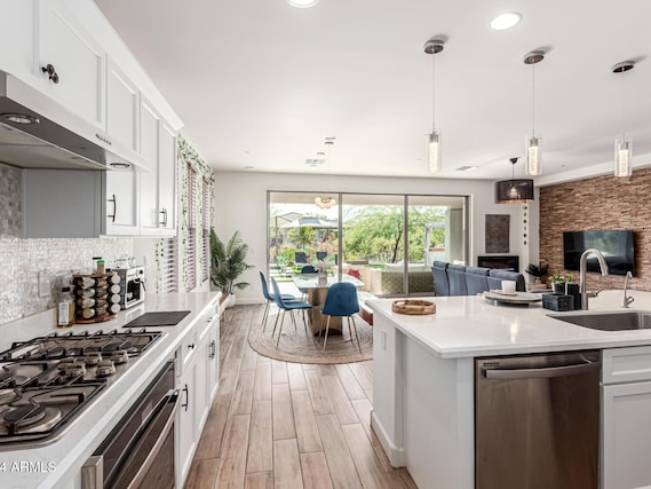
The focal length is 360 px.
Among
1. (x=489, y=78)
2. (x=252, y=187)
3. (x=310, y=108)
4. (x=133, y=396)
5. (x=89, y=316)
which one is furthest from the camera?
(x=252, y=187)

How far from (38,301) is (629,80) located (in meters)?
4.60

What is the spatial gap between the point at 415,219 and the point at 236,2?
6.80 m

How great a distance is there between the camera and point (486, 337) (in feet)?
5.32

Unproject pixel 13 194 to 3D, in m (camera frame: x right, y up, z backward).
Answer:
(-1.47, 0.24, -1.75)

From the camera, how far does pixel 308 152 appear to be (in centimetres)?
573

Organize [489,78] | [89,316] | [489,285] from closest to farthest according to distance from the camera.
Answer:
[89,316], [489,78], [489,285]

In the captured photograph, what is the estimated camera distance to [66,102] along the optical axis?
138 cm

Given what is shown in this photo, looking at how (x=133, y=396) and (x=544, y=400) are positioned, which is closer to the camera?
(x=133, y=396)

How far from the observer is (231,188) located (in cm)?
737

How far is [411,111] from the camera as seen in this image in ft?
12.4

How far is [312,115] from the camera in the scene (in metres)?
3.92

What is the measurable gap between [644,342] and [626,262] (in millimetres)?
6156

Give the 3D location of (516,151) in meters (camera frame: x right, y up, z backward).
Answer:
(3.08, 1.49, -5.58)

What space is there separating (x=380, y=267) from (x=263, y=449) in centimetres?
603

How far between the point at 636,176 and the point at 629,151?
194 inches

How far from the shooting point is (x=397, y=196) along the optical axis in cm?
813

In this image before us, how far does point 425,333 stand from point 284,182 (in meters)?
6.28

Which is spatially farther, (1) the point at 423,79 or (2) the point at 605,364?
(1) the point at 423,79

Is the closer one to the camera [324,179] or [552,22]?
[552,22]

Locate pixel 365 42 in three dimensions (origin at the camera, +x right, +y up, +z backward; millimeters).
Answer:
(278, 1376, -2418)

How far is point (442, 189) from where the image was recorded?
8297 mm

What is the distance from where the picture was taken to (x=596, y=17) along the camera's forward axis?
2.10 meters
